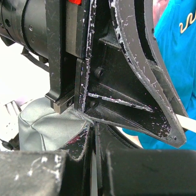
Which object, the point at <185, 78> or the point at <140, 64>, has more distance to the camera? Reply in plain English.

Farther: the point at <185, 78>

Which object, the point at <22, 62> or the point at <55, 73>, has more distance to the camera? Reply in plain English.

Farther: the point at <22, 62>

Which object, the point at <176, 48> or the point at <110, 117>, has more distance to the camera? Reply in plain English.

Farther: the point at <176, 48>

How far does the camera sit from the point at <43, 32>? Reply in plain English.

Close to 0.112 metres.

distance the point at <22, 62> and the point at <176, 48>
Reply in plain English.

roughly 0.640 metres

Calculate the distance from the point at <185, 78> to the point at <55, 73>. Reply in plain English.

Around 0.542 metres, point to point.

